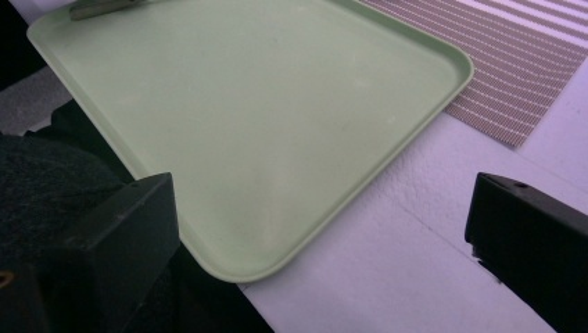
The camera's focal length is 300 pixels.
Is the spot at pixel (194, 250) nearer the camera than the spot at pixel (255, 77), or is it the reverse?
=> The spot at pixel (194, 250)
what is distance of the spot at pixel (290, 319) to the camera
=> 166 mm
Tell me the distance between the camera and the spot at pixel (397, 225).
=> 192 mm
